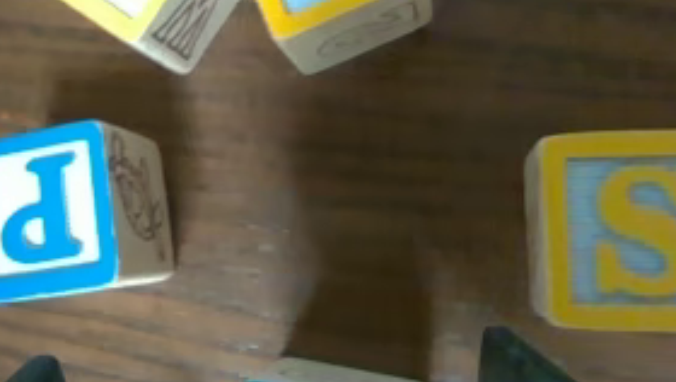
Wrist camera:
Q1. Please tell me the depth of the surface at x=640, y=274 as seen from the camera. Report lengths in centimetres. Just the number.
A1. 12.5

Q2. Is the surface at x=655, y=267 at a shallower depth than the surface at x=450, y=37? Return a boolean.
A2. True

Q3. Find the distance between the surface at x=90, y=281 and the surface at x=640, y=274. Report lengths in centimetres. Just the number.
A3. 9.0

